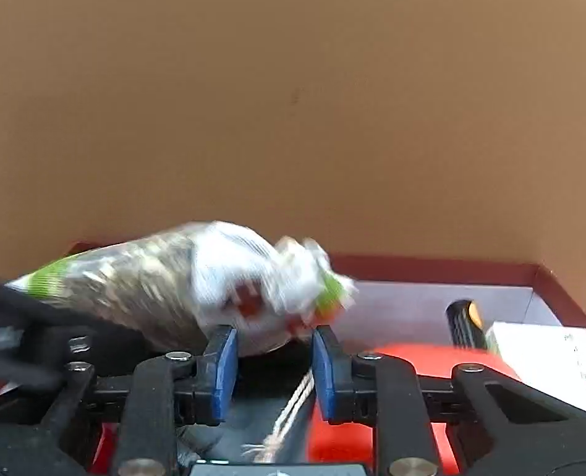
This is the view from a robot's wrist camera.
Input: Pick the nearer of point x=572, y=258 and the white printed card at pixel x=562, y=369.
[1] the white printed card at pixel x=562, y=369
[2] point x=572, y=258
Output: 1
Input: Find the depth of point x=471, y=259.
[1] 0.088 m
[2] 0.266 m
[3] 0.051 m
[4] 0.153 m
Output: 2
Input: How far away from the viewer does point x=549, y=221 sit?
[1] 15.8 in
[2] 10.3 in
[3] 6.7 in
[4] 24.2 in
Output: 2
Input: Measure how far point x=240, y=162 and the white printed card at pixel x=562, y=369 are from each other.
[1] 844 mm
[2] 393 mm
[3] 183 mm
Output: 3
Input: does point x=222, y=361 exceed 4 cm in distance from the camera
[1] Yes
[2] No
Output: 1
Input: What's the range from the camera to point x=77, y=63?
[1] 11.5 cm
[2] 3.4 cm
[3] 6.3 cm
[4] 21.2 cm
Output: 4
